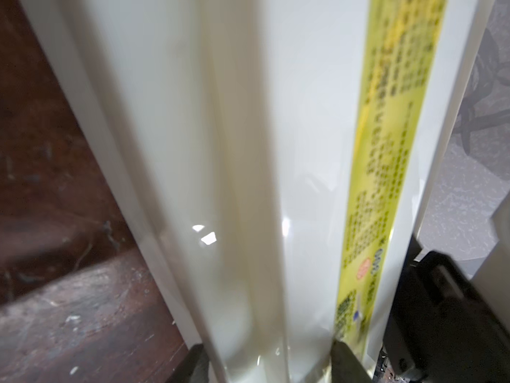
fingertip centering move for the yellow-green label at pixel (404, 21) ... 28 mm right; 99 mm up
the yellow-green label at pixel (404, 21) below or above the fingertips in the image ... above
